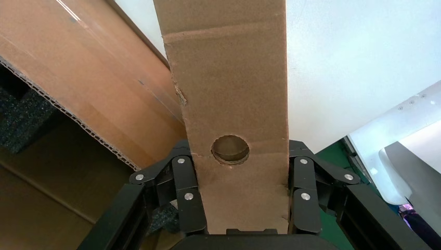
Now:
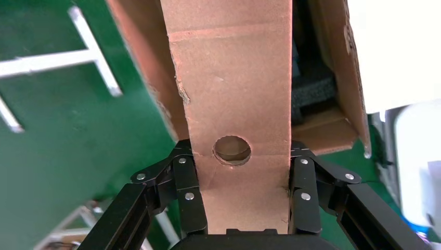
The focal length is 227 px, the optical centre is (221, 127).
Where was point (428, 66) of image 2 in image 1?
[331, 104]
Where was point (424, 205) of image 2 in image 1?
[398, 189]
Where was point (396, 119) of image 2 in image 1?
hidden
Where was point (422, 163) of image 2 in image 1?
[381, 149]
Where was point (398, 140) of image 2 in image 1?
[351, 136]
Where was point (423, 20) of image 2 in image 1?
[302, 64]
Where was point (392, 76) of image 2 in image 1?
[298, 124]
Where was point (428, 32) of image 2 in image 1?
[313, 73]
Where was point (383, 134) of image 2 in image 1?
hidden
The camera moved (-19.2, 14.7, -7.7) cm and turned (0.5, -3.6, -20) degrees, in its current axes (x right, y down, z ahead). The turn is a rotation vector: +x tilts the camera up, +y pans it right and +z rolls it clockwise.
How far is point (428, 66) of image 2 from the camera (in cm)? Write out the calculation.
Match in image 1: (331, 104)
Lens distortion: small
Without the rotation = (331, 104) rotated by (-0.5, 3.6, 20) degrees = (350, 148)
Parallax in y = 148 - 66 = 82 px
Pixels from centre = 148 - 127 = 21 px
Depth = (focal length * move down - pixels from centre * move ahead) / parallax = (227 * 14.7 - 21 * (-7.7)) / 82 = (3336.9 - (-161.7)) / 82 = 3498.6 / 82 = 42.7 cm
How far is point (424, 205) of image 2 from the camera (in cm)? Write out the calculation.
Match in image 1: (398, 189)
Lens distortion: small
Without the rotation = (398, 189) rotated by (-0.5, 3.6, 20) degrees = (388, 257)
Parallax in y = 257 - 205 = 52 px
Pixels from centre = 257 - 127 = 130 px
Depth = (focal length * move down - pixels from centre * move ahead) / parallax = (227 * 14.7 - 130 * (-7.7)) / 52 = (3336.9 - (-1001)) / 52 = 4337.9 / 52 = 83.4 cm
